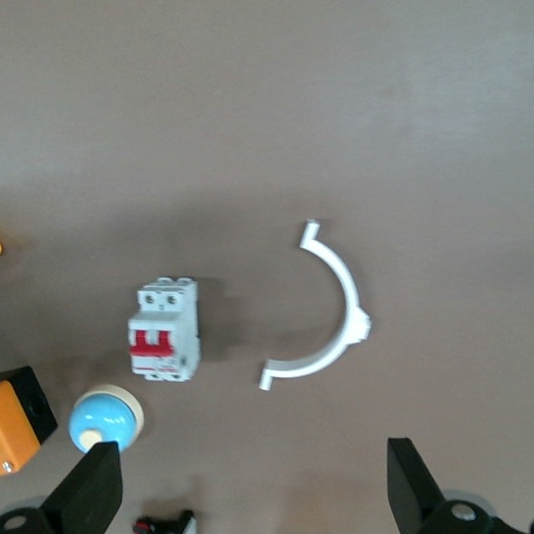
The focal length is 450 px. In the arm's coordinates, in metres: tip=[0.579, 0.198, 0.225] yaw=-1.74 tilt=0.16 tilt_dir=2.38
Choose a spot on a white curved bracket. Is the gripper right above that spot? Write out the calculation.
White curved bracket: pixel (355, 328)
Where the gripper would land: (292, 286)
Error right in the image ≈ 0.053 m
Error up in the image ≈ -0.032 m
Image right, in the arm's axes = (cos(yaw), sin(yaw)) = (cos(-1.74), sin(-1.74)) = (-0.168, -0.986)
Image up, in the arm's axes = (-sin(yaw), cos(yaw)) = (0.986, -0.168)
Move = error right × image right + error up × image up = 0.053 × (-0.168, -0.986) + (-0.032) × (0.986, -0.168) = (-0.040, -0.047) m
Goal = tip + move = (0.579, 0.198) + (-0.040, -0.047) = (0.539, 0.151) m
Distance to move = √((-0.040)² + (-0.047)²) = 0.062 m
Lined up (within 0.02 m)? 0.062 ≥ 0.02, so no
